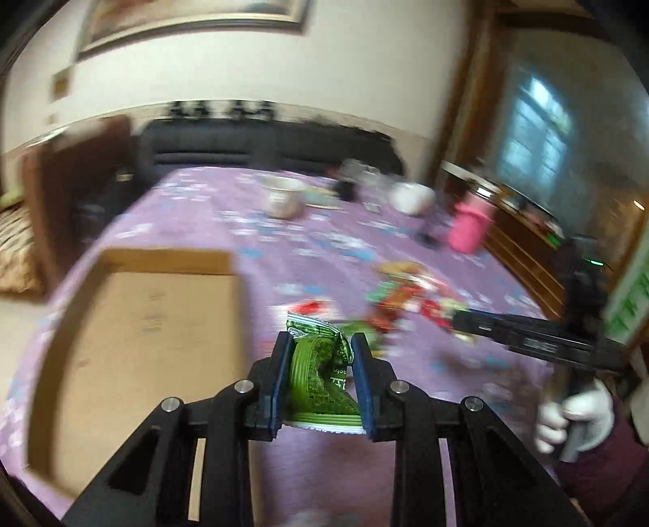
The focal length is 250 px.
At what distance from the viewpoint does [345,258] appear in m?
0.40

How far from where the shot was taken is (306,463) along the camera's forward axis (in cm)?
15.6

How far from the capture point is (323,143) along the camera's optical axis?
1357mm

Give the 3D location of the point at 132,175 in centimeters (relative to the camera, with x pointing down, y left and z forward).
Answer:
(-60.4, 114.2, 110.6)

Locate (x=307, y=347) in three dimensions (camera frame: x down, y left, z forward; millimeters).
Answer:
(35, 7, 116)

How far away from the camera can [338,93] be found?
1.33 meters

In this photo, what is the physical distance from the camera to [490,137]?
3.760ft

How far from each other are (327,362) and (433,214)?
49.2 cm

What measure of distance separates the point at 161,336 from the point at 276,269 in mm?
180

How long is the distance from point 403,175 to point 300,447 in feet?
5.55

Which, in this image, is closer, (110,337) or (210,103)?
(110,337)

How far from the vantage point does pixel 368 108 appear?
1.42 meters

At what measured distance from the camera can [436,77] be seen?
4.199 ft

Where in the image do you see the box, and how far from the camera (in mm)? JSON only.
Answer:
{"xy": [154, 324], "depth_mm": 221}

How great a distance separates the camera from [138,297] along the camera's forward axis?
24.2cm

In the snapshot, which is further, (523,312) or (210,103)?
(210,103)

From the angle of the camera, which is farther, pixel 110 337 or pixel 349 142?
pixel 349 142

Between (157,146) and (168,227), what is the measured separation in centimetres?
125.0
